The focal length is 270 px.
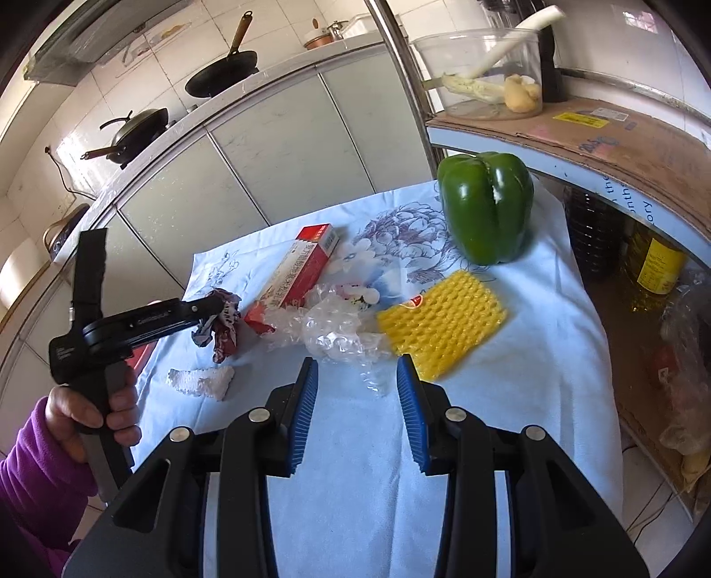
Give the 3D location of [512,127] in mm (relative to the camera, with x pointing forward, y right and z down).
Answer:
(290, 222, -236)

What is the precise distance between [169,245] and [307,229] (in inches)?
28.67

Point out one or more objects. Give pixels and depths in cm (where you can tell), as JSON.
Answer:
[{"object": "green bell pepper", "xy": [487, 207], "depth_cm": 16.5}, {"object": "yellow foam net", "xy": [442, 327]}, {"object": "metal shelf", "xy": [548, 158], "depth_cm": 24.7}]

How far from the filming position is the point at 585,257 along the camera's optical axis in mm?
465

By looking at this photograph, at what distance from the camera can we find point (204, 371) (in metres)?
0.238

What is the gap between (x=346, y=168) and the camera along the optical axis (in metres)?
0.889

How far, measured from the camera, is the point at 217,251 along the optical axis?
42.8cm

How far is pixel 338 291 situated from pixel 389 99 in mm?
884

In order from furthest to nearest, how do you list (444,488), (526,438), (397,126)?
(397,126), (444,488), (526,438)

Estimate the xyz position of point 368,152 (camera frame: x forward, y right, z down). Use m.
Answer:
(0.886, 0.046, -0.503)

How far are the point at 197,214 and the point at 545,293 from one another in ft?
2.999

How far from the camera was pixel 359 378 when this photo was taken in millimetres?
189

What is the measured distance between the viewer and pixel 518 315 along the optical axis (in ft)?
0.542

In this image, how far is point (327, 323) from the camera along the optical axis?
0.602 ft

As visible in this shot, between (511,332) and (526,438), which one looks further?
(511,332)

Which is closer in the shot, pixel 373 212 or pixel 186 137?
pixel 373 212

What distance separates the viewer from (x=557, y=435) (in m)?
0.104

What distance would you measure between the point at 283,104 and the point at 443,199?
0.763 m
